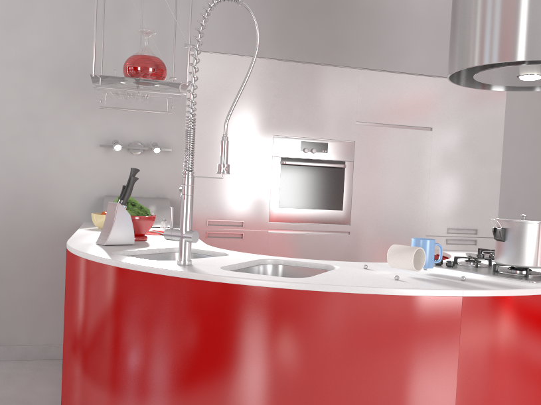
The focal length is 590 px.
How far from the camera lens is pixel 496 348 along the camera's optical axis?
176cm

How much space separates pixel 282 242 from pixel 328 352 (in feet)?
7.85

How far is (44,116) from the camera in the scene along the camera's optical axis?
367 cm

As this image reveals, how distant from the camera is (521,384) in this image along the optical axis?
1.81 meters

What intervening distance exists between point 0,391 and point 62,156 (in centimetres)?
143

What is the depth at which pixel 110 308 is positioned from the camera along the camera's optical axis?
200cm

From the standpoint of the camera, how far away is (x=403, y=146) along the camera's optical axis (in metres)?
4.27

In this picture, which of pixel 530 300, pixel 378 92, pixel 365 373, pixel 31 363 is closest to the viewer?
pixel 365 373

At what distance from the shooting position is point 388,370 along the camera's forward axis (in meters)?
1.69

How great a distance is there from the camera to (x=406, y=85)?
168 inches

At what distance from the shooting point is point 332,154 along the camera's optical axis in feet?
13.6

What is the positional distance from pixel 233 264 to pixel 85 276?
0.56m

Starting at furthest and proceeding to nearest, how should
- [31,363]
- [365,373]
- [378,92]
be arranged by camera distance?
[378,92]
[31,363]
[365,373]

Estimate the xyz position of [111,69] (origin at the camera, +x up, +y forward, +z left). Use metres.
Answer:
(0.84, 3.76, 1.01)

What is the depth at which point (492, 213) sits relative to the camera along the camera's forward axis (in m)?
4.47

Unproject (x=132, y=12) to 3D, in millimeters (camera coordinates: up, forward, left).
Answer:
(1209, 3781, 880)

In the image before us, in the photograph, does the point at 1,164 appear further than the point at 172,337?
Yes

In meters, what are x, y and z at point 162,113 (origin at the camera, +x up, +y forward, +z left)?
(0.58, 3.85, 0.70)

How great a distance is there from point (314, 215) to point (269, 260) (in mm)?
1916

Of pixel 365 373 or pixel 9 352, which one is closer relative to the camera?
pixel 365 373

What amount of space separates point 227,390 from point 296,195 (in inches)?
95.9

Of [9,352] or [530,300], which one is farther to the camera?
[9,352]

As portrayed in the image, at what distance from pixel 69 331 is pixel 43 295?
155 centimetres
